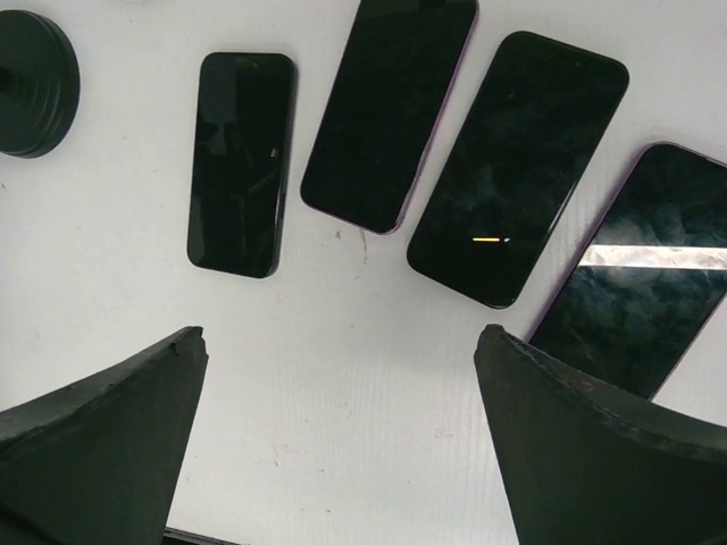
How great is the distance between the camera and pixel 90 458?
7.9cm

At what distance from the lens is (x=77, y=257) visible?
38.7cm

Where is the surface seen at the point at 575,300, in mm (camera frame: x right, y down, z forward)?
(118, 16, 277)

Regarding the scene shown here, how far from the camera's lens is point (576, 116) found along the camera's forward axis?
271mm

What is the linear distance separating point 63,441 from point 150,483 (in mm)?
38

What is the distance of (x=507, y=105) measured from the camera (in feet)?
0.921

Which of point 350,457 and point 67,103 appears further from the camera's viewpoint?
point 67,103

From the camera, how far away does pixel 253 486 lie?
35.5 centimetres

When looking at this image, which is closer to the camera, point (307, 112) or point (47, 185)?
point (307, 112)

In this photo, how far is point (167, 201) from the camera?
358 millimetres

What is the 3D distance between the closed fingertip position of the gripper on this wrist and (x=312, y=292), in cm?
18.2

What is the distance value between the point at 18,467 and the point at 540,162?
274 millimetres

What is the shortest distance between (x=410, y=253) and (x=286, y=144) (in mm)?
109

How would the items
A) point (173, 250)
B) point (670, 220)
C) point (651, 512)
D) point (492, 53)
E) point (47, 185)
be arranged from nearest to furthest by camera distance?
point (651, 512), point (670, 220), point (492, 53), point (173, 250), point (47, 185)

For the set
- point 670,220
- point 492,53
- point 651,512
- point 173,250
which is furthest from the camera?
point 173,250

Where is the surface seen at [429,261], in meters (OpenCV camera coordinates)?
(0.040, -0.007, 0.301)

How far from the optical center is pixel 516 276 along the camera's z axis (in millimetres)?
286

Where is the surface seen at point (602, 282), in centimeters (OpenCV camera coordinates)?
(13.1, 0.5, 27.3)

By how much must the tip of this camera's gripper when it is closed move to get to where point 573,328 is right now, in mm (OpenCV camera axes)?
(124, 13, 129)

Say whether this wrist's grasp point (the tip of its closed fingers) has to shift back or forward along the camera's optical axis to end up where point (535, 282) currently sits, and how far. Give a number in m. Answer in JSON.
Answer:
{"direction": "forward", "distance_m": 0.139}

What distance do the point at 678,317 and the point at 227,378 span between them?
0.286 meters

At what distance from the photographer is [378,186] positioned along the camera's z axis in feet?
1.001

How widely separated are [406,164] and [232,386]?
0.200 meters

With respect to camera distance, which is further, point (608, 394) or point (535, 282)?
point (535, 282)

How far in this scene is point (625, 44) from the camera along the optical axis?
26.7cm

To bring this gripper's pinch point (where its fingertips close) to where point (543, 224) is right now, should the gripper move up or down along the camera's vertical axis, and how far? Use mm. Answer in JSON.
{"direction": "up", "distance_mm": 46}

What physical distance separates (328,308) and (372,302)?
30 millimetres
